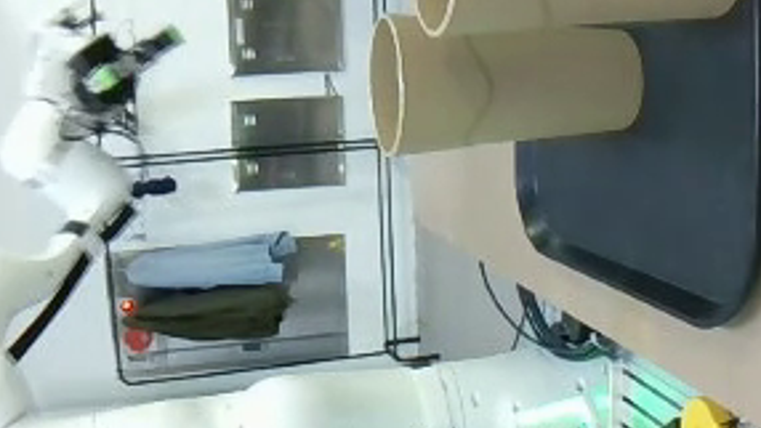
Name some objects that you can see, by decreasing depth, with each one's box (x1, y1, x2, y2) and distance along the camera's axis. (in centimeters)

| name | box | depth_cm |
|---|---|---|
| metal wall box | [109, 234, 349, 383] | 436.7 |
| blue cloth | [125, 231, 295, 290] | 422.7 |
| dark green cloth | [125, 284, 290, 343] | 422.6 |
| metal wall box | [231, 96, 346, 191] | 418.8 |
| beige cup | [370, 16, 641, 154] | 52.6 |

